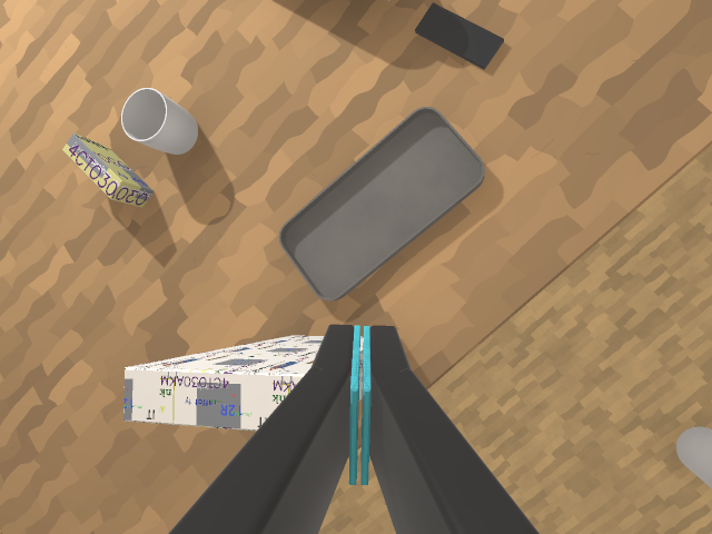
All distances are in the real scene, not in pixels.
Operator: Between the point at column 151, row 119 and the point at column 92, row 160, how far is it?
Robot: Roughly 63 mm
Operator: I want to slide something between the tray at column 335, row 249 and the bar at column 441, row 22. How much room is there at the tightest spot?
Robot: Roughly 46 mm
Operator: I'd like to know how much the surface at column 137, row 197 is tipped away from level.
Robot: Roughly 90 degrees
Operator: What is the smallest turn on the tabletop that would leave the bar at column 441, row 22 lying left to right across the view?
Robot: Roughly 36 degrees
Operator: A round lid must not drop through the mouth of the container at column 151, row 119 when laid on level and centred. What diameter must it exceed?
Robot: Roughly 43 mm
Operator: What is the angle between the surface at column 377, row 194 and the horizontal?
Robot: Roughly 0 degrees
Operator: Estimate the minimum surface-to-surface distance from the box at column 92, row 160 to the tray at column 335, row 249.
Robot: Roughly 141 mm
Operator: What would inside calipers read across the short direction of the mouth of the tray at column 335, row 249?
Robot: Roughly 74 mm
